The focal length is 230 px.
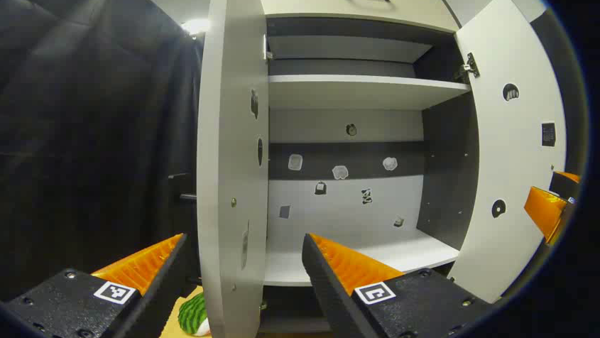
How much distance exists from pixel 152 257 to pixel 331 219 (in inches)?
22.87

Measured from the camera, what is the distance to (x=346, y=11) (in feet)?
1.144

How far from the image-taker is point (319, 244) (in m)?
0.144

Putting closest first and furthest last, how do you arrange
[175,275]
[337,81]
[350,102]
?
[175,275], [337,81], [350,102]

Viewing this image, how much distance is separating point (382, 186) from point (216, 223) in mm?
615

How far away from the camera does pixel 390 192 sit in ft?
2.161

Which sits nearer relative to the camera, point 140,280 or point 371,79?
point 140,280

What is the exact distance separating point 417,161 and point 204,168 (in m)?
0.685

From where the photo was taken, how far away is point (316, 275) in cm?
12.2

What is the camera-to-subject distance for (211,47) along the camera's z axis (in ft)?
0.394

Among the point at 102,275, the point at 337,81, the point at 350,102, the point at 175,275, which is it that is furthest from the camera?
the point at 350,102

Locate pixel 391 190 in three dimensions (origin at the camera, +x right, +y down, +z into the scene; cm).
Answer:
(28.3, 8.2, 65.9)

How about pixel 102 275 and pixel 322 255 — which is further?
pixel 322 255

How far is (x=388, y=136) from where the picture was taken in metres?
0.666

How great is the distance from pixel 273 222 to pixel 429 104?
0.597 m

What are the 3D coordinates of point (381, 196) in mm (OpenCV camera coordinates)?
(250, 99, 660)

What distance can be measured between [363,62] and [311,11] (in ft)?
1.127

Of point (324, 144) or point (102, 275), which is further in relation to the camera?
point (324, 144)

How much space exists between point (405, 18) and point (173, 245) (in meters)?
0.626

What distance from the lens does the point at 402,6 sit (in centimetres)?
38.7

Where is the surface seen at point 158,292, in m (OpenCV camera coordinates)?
(-0.060, 0.072, 0.079)

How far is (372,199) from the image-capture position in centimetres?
66.0

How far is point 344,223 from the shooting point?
2.135ft
